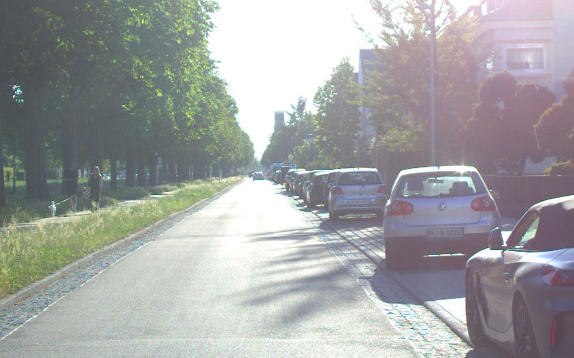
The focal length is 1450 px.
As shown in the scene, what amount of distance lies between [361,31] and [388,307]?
1671 inches

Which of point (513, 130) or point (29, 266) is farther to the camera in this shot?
point (513, 130)

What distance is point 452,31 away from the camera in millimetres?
57963

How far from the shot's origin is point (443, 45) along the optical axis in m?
57.1

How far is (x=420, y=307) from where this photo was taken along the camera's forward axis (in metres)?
16.4

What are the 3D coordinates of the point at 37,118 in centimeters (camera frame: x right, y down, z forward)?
(-1006, -243, 5847)

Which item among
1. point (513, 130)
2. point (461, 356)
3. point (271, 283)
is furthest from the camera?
point (513, 130)

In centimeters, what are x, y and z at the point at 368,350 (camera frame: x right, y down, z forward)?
(70, 147, 1252)

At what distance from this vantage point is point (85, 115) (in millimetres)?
68544

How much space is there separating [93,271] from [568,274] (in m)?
13.5

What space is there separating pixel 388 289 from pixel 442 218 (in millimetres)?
2561

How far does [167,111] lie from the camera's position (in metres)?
78.0

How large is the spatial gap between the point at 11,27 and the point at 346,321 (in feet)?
91.7

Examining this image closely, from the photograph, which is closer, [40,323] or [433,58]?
[40,323]

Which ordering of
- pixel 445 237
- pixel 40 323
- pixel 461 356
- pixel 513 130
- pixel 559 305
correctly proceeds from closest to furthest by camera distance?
pixel 559 305 → pixel 461 356 → pixel 40 323 → pixel 445 237 → pixel 513 130

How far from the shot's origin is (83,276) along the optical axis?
2143cm

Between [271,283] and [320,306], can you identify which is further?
[271,283]

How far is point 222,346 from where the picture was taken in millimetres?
12607

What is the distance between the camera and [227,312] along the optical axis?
15.5 metres

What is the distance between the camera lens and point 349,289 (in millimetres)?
18587

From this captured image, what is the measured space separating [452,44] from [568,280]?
153ft

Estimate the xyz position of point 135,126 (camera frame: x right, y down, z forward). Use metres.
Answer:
(-8.25, -2.83, 78.72)

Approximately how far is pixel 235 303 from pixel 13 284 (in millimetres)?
2991
